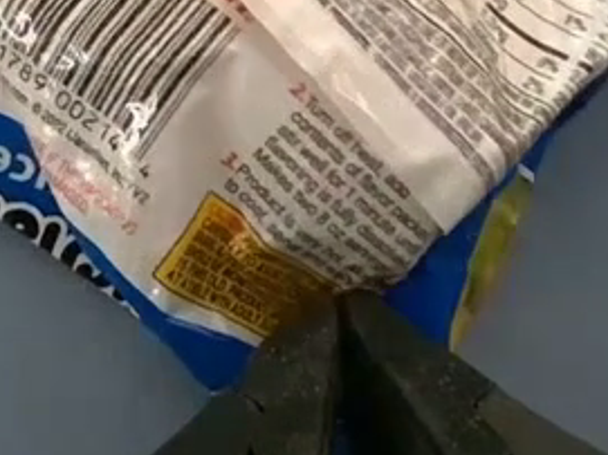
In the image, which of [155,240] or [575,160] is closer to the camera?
[155,240]

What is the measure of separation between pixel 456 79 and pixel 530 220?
0.040 m

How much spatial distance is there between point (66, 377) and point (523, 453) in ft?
0.236

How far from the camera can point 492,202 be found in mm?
109

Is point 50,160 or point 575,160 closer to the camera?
point 50,160

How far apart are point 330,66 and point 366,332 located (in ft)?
0.109

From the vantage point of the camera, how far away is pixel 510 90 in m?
0.098

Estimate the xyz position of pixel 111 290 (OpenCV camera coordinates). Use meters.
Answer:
(-0.030, 0.010, 0.111)

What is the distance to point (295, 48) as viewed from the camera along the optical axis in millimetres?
89

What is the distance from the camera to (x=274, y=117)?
0.299 ft

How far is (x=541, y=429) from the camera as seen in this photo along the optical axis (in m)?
0.067

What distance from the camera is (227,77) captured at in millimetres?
90

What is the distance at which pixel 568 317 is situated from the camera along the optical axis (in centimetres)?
12.0

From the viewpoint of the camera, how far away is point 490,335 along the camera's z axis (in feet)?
0.388

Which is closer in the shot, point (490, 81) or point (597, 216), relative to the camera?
point (490, 81)

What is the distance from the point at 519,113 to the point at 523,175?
21mm

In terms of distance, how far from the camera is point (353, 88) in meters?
0.090

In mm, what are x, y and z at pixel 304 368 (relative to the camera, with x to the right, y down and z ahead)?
(0, 15, 79)

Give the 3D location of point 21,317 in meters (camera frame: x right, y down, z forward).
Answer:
(-0.044, 0.014, 0.111)
